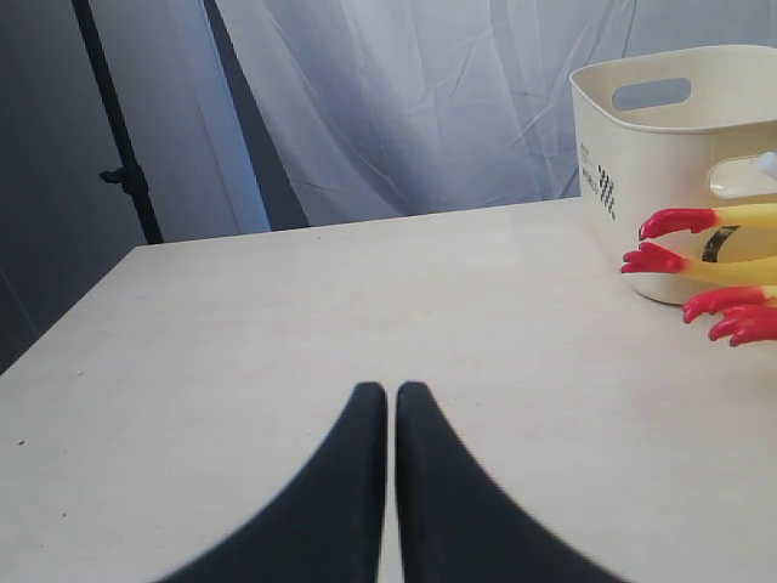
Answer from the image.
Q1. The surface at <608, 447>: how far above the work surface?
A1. It's 0.0 centimeters up.

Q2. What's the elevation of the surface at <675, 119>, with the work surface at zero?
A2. It's 7.9 centimeters up.

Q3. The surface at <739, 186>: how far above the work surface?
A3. It's 10.2 centimeters up.

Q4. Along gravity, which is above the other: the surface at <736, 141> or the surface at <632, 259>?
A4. The surface at <736, 141> is higher.

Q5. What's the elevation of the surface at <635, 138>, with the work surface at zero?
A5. It's 13.6 centimeters up.

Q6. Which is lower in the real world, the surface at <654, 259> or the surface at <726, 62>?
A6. The surface at <654, 259> is lower.

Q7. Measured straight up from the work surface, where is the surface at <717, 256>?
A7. Its height is 5.0 centimeters.

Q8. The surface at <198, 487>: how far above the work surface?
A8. Its height is 0.0 centimeters.

